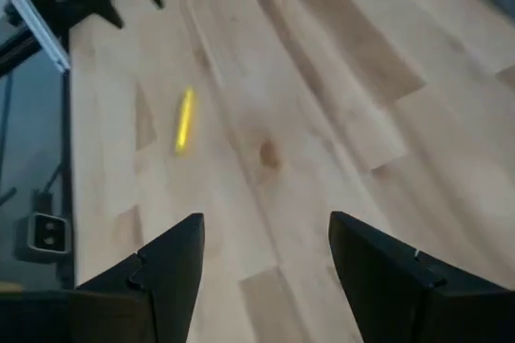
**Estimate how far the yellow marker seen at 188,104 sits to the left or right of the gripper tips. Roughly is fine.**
7 centimetres to the left

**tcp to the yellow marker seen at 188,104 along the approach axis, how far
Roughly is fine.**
around 28 centimetres

